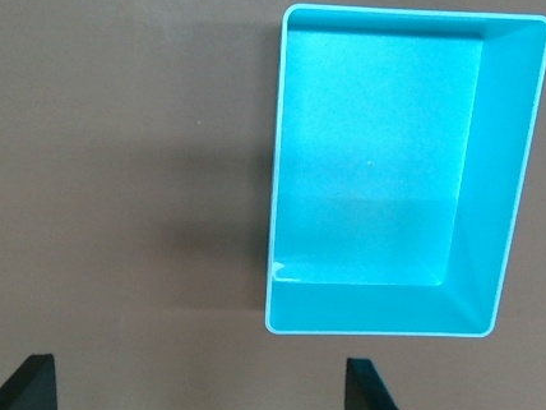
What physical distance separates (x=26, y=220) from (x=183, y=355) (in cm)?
25.5

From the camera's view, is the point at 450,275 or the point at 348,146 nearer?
the point at 348,146

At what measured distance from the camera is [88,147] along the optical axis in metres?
0.538

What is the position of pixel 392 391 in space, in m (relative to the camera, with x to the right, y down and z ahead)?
(0.156, 0.246, 0.669)

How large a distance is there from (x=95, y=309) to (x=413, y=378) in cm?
42.1

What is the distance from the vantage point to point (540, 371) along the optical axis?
0.680 meters

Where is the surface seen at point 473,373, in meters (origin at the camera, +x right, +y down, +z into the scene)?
(0.263, 0.221, 0.672)

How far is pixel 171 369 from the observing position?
0.631 meters

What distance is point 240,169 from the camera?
0.562 meters

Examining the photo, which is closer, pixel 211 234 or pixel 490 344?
pixel 211 234

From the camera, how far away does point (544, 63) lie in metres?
0.453

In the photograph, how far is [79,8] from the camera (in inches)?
19.48

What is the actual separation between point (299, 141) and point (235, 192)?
93 mm

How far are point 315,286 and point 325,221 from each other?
81 millimetres

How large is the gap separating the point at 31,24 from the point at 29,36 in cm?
1.2

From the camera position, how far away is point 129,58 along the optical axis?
20.25 inches

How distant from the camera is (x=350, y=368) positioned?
5.89 inches

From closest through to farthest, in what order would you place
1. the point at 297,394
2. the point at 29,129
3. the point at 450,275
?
the point at 29,129 → the point at 450,275 → the point at 297,394

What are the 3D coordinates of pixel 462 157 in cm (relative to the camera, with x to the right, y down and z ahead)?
(21.7, -5.5, 58.2)

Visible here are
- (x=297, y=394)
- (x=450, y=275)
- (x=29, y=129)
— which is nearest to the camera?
(x=29, y=129)

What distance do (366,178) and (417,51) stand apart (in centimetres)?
14.9

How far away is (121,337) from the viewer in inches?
24.07

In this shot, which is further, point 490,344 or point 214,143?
point 490,344
